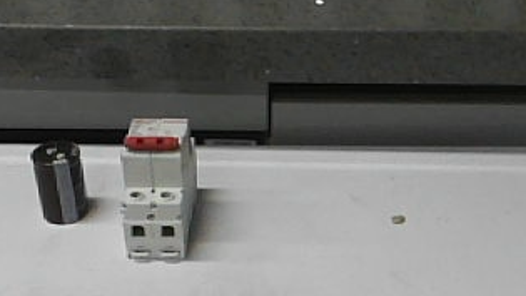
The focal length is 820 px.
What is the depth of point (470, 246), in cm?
49.0
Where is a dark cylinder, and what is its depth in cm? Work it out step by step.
Pixel: (57, 161)
Endpoints: (53, 143), (67, 222)
Apparent span = √((67 − 53)² + (222 − 143)²) = 80 px
Real span ≈ 5.0 cm
Depth = focal length × real span ÷ apparent span = 820 × 5.0 ÷ 80 = 51.2 cm
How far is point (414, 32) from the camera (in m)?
0.524
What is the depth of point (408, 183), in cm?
54.9
